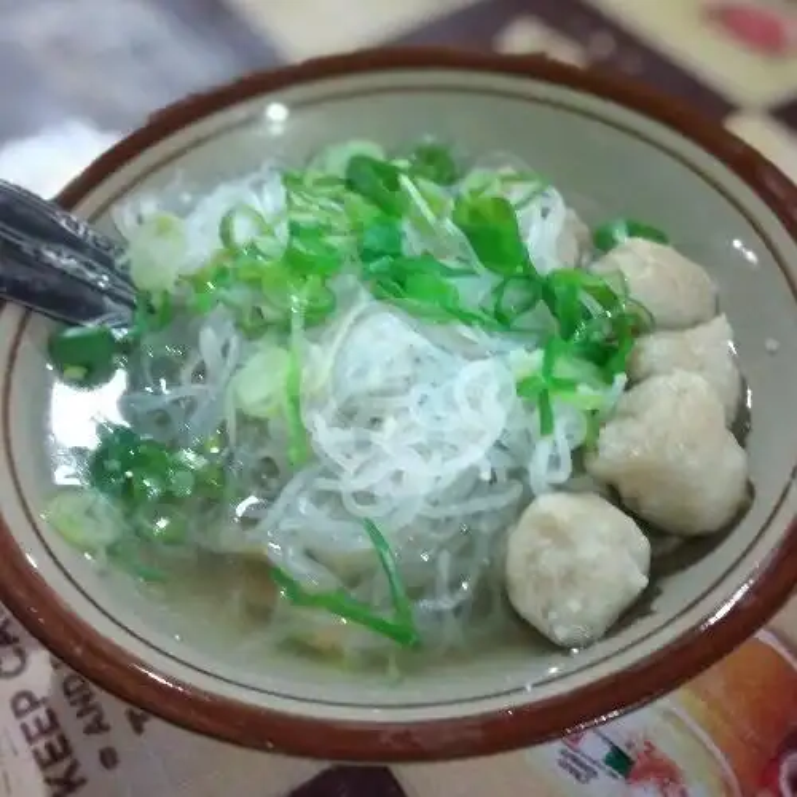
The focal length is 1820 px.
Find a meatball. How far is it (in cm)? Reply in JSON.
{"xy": [673, 456], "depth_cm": 39.6}
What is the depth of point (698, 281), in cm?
44.0
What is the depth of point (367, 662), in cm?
39.3
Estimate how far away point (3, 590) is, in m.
0.379
